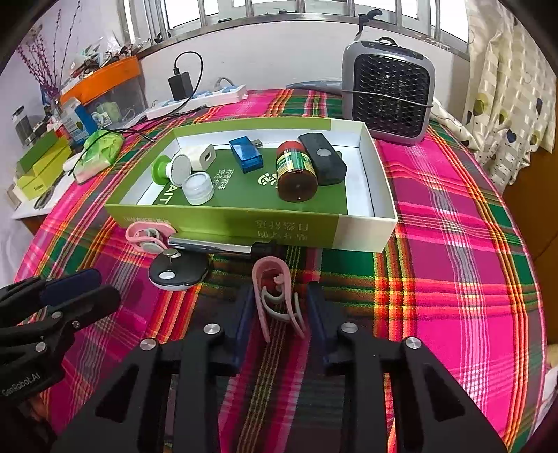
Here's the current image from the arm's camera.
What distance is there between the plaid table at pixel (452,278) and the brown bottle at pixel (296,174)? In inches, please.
Approximately 5.6in.
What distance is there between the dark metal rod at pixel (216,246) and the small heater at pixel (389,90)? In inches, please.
Approximately 9.6in.
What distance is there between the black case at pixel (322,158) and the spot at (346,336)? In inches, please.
Approximately 5.8in.
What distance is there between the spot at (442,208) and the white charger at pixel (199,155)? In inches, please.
Approximately 9.8in.
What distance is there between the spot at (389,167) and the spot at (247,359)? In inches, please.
Approximately 8.5in.
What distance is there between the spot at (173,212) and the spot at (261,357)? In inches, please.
Approximately 4.4in.
